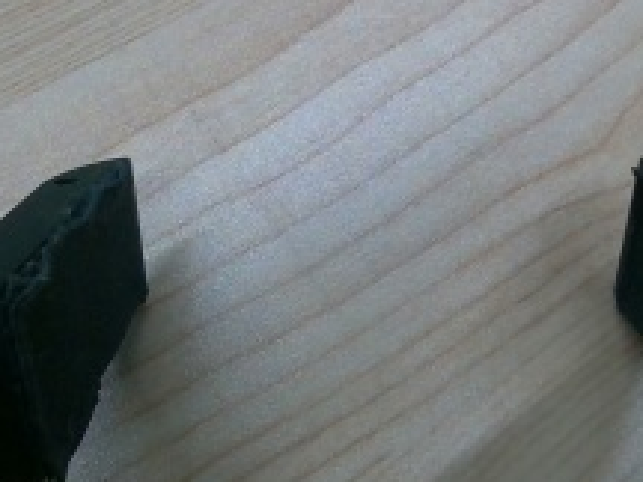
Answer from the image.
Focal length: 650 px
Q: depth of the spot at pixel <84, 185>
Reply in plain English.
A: The distance between the lens and the spot at pixel <84, 185> is 8.0 centimeters.
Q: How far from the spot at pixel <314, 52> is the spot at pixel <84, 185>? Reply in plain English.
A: The vector from the spot at pixel <84, 185> to the spot at pixel <314, 52> has a length of 5.5 centimeters.
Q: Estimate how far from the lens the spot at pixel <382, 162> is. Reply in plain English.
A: The spot at pixel <382, 162> appears at a camera distance of 10.9 centimeters.
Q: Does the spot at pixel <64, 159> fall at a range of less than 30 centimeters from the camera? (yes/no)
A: Yes.
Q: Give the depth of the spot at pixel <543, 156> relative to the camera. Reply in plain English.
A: The spot at pixel <543, 156> appears at a camera distance of 10.9 centimeters.
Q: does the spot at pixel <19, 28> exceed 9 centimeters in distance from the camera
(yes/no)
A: Yes.
